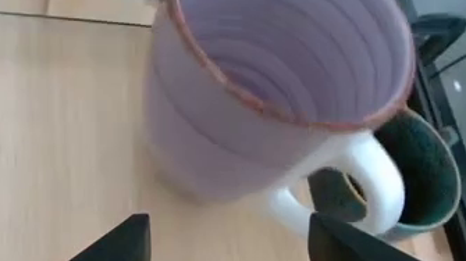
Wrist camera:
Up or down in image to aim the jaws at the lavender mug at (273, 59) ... Up.
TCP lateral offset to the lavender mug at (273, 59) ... 0.024 m right.
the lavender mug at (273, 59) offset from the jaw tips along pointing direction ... 0.107 m.
